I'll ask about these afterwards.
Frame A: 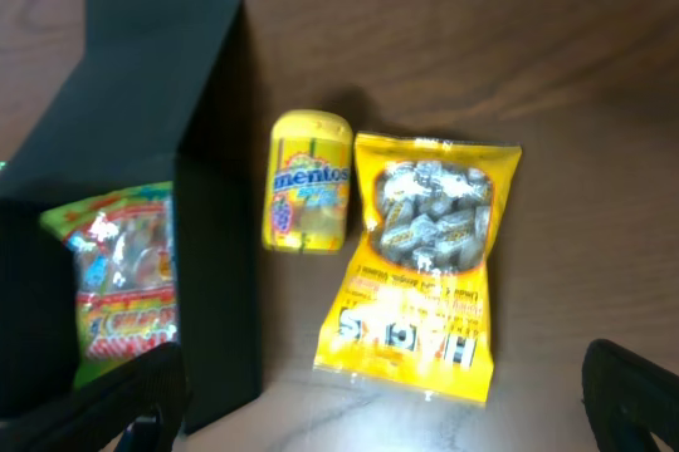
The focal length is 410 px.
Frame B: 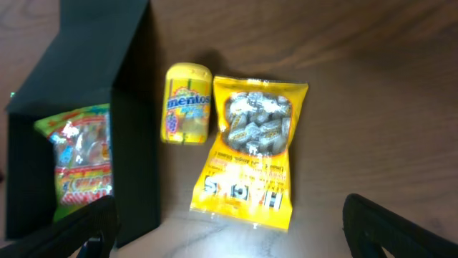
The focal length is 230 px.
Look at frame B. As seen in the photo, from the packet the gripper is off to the right.
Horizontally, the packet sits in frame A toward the left.
